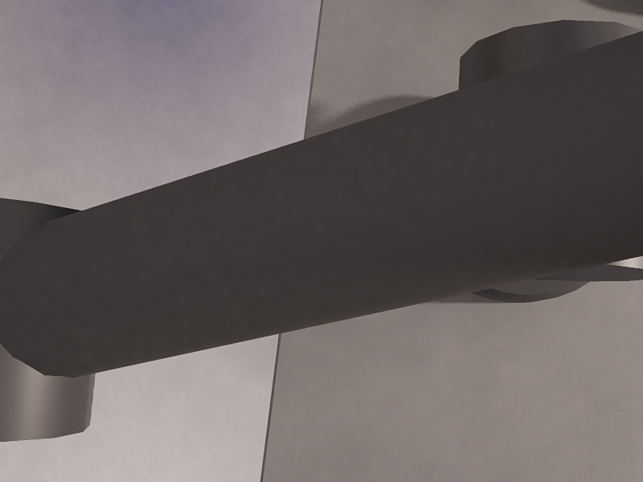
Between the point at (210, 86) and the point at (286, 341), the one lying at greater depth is the point at (210, 86).
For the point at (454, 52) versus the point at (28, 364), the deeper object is the point at (454, 52).
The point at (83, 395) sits 35.9 centimetres from the camera.
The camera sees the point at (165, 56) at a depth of 139.1 centimetres.
